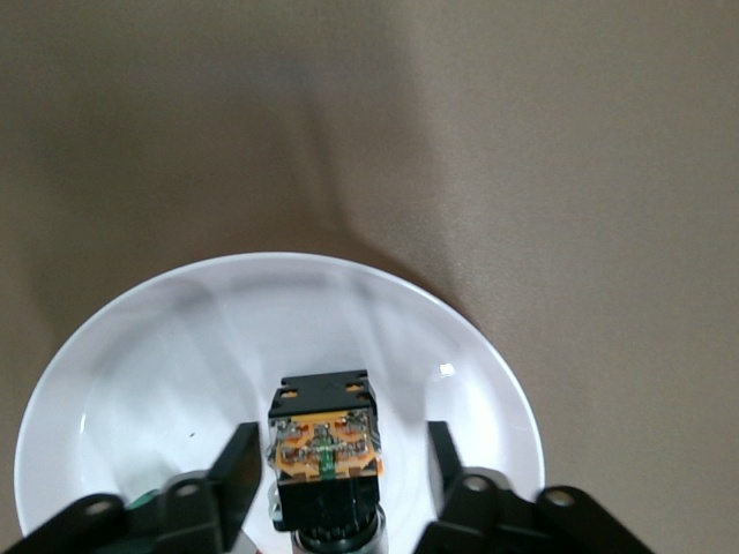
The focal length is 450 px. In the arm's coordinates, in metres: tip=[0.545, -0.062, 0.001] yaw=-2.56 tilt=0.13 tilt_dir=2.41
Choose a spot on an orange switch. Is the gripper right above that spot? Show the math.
Orange switch: at (327, 444)
Going straight down, the gripper lands at: (342, 441)
Error right in the picture ≈ -0.004 m
Error up in the picture ≈ 0.014 m
Picture right, in the arm's axes = (cos(yaw), sin(yaw)) = (cos(-2.56), sin(-2.56)) = (-0.836, -0.549)
Picture up, in the arm's axes = (-sin(yaw), cos(yaw)) = (0.549, -0.836)
Move = error right × picture right + error up × picture up = -0.004 × (-0.836, -0.549) + 0.014 × (0.549, -0.836) = (0.011, -0.010) m
Target = tip + move = (0.545, -0.062) + (0.011, -0.010) = (0.556, -0.072) m
Distance to move = √(0.011² + (-0.010)²) = 0.015 m
Lined up (within 0.02 m)? 0.015 < 0.02, so yes
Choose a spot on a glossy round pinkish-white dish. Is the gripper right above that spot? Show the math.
Glossy round pinkish-white dish: at (149, 369)
Going straight down, the gripper lands at: (342, 441)
Error right in the picture ≈ -0.066 m
Error up in the picture ≈ 0.030 m
Picture right, in the arm's axes = (cos(yaw), sin(yaw)) = (cos(-2.56), sin(-2.56)) = (-0.836, -0.549)
Picture up, in the arm's axes = (-sin(yaw), cos(yaw)) = (0.549, -0.836)
Move = error right × picture right + error up × picture up = -0.066 × (-0.836, -0.549) + 0.030 × (0.549, -0.836) = (0.072, 0.011) m
Target = tip + move = (0.545, -0.062) + (0.072, 0.011) = (0.617, -0.051) m
Distance to move = √(0.072² + 0.011²) = 0.073 m
Lined up (within 0.02 m)? 0.073 ≥ 0.02, so no
